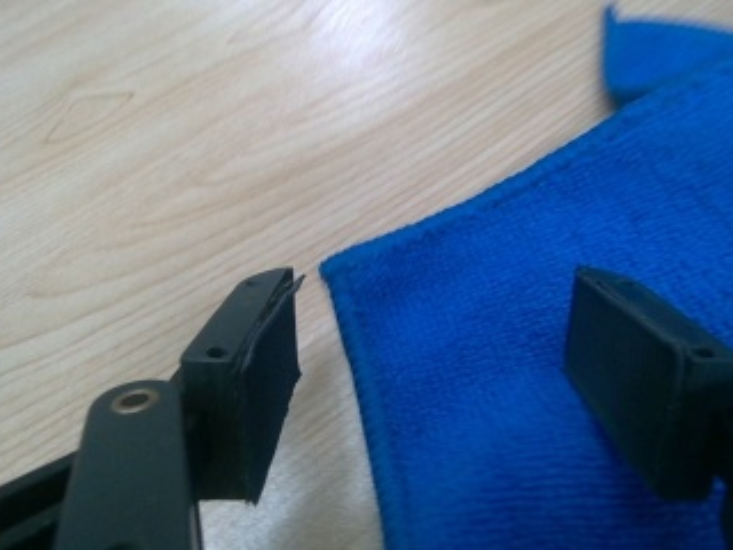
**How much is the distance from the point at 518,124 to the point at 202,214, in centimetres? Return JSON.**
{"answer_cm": 9.6}

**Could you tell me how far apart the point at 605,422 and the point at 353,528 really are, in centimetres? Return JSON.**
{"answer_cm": 5.4}

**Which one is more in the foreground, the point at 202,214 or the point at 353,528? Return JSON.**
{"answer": "point at 353,528"}

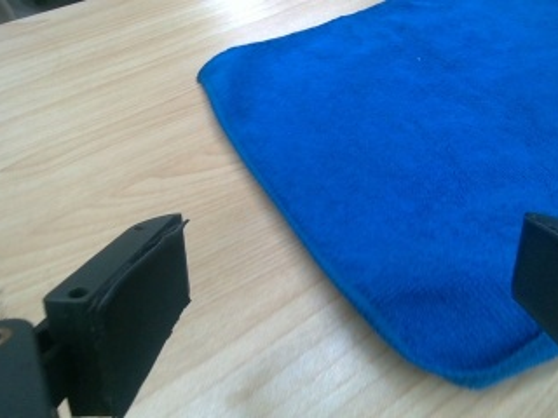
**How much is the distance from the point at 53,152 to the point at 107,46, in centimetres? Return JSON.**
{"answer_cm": 11.3}

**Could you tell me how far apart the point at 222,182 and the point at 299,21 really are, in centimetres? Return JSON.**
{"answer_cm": 16.8}

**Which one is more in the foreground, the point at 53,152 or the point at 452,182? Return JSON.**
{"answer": "point at 452,182"}

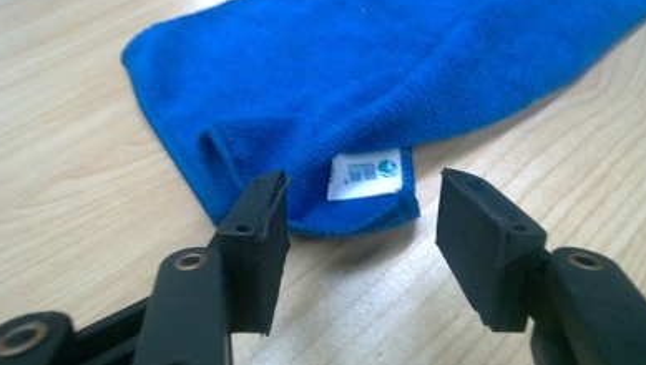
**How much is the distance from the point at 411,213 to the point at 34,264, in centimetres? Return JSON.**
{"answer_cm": 15.3}

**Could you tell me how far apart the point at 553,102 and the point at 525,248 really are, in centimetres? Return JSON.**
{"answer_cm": 13.4}

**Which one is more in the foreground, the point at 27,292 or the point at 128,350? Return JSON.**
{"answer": "point at 128,350"}

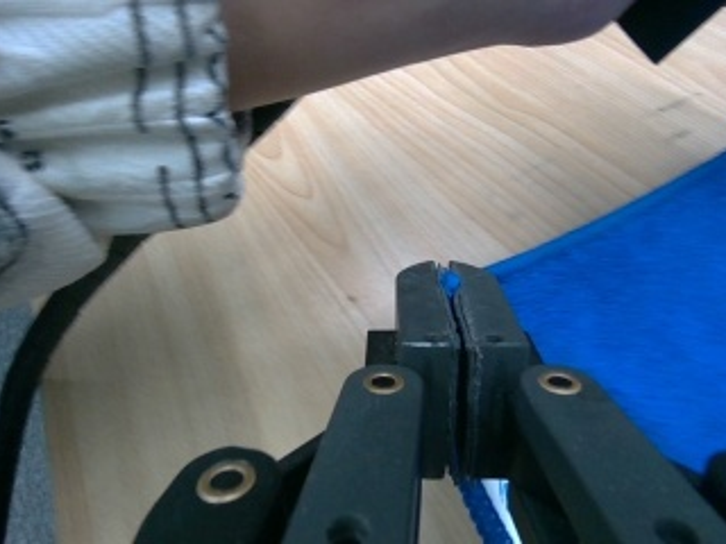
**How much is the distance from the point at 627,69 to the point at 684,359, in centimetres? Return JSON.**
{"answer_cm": 19.9}

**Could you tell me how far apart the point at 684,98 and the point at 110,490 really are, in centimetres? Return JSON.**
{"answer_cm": 31.4}

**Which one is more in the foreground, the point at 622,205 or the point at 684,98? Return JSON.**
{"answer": "point at 622,205"}

